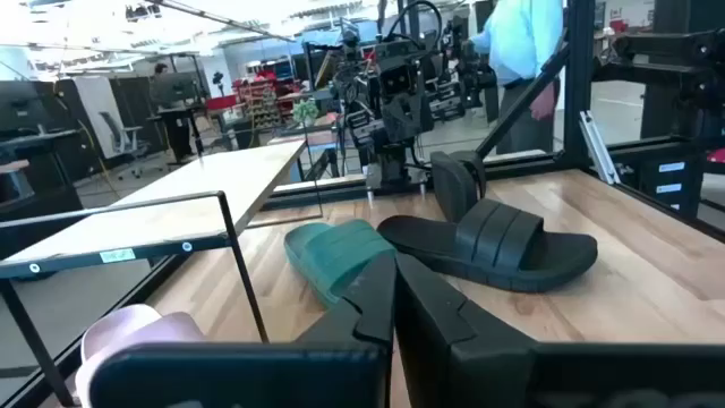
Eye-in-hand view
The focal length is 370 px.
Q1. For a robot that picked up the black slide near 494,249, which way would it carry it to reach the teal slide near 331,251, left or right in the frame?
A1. left

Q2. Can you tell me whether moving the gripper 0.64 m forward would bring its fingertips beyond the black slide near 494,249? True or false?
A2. True.

